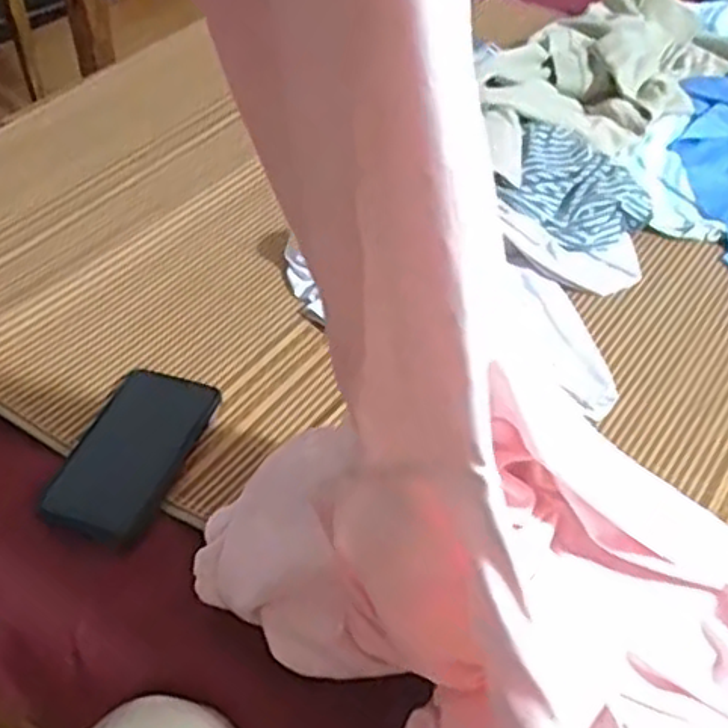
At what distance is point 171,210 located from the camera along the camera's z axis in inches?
35.09

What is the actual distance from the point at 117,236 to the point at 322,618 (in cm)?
51.0

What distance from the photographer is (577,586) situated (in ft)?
1.744

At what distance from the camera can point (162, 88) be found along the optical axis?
3.497 ft

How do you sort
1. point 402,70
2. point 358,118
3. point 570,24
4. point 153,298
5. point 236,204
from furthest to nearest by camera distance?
point 570,24
point 236,204
point 153,298
point 358,118
point 402,70

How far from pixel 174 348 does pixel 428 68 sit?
1.533 feet

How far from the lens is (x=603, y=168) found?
884 millimetres

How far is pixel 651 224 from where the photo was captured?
2.945 feet

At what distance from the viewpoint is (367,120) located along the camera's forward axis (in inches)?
13.62

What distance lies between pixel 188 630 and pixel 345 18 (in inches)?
14.54

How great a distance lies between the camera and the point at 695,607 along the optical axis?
0.533m

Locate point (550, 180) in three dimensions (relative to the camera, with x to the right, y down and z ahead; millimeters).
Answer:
(177, -174, 868)

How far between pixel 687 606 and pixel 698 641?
23 millimetres

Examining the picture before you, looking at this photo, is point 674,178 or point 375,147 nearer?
point 375,147

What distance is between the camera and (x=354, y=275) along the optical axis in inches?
15.45

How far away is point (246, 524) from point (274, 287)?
30.6 cm

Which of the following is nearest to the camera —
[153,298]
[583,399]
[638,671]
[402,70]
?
[402,70]

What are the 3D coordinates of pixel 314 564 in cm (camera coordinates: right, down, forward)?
(-2.8, 11.3, 48.4)

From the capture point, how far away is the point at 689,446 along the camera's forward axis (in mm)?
662

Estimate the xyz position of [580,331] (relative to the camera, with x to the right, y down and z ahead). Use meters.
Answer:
(0.181, -0.026, 0.748)

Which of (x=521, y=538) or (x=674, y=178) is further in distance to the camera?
(x=674, y=178)

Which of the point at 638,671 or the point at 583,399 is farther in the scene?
the point at 583,399

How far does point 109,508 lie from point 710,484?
1.388 ft
